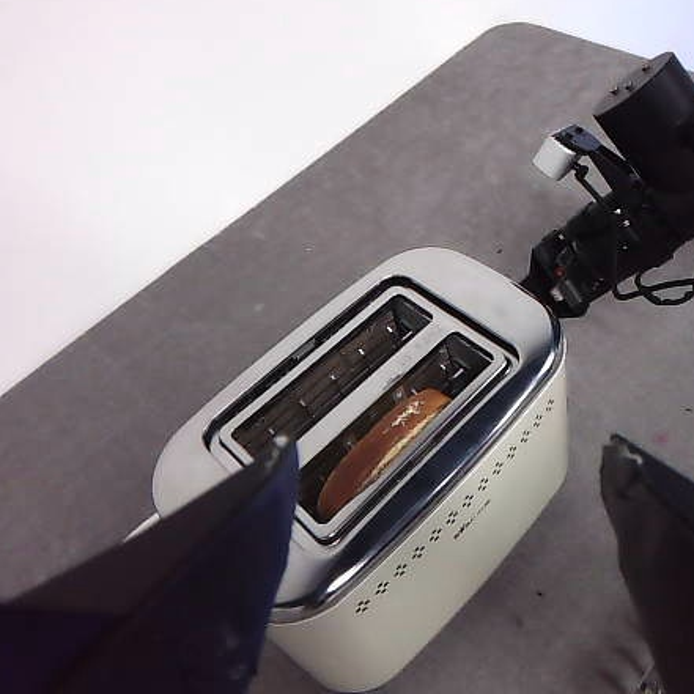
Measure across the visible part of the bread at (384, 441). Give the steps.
Physical span ≈ 9.8 cm
Edge pixels: (319, 512), (434, 389)
Span in the image = sqrt((434 - 319)^2 + (512 - 389)^2) = 168 px
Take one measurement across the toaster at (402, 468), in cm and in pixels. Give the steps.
Physical span ≈ 21.5 cm
Edge pixels: (278, 345), (498, 564)
Span in the image = sqrt((498 - 278)^2 + (564 - 345)^2) = 310 px
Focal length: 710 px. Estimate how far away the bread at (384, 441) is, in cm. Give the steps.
Distance from the camera = focal length * physical span / span in the image = 710 * 9.8 / 168 = 41.4 cm
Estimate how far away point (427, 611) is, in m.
0.46
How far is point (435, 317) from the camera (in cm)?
46.5
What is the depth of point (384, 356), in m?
0.48
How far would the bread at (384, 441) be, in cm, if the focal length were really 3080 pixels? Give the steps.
Distance from the camera = focal length * physical span / span in the image = 3080 * 9.8 / 168 = 179.7 cm
